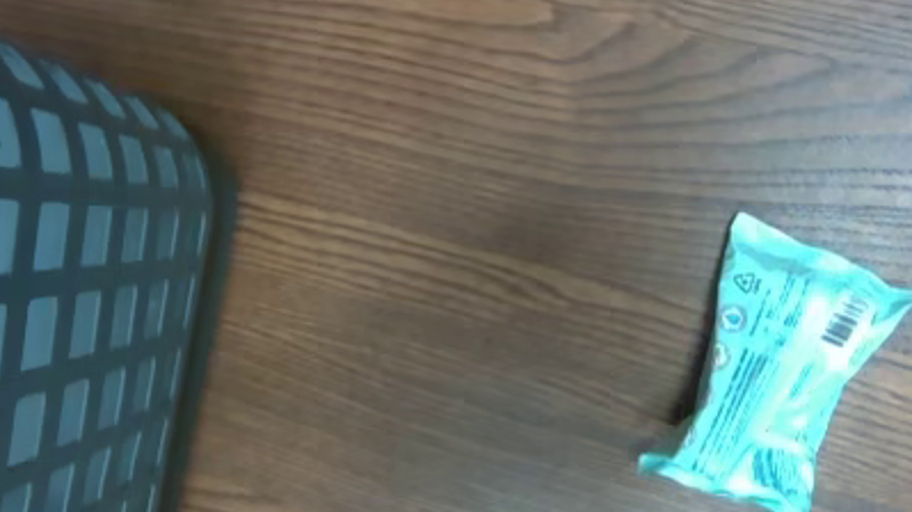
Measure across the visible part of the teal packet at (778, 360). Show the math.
Actual size ≈ 12.2 cm
Edges: (717, 495), (828, 252)
Apparent size = sqrt((828 - 717)^2 + (495 - 252)^2) = 267 px
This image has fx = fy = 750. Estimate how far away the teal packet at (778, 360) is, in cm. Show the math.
Depth = focal length * actual size / apparent size = 750 * 12.2 / 267 = 34.3 cm
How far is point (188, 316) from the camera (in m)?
0.362
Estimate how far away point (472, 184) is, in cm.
37.2
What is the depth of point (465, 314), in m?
0.381
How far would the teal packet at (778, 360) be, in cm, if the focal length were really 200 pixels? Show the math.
Depth = focal length * actual size / apparent size = 200 * 12.2 / 267 = 9.1 cm
